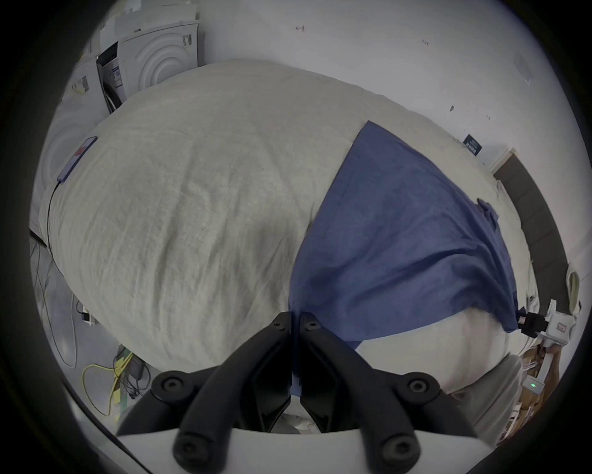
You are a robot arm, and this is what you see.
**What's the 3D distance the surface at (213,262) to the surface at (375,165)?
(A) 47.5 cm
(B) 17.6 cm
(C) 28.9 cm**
C

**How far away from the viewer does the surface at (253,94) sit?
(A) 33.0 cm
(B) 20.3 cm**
A

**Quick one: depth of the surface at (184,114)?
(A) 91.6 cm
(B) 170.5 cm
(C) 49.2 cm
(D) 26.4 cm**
D

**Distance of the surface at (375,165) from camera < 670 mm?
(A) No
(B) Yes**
B

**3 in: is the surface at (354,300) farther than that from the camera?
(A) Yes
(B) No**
A

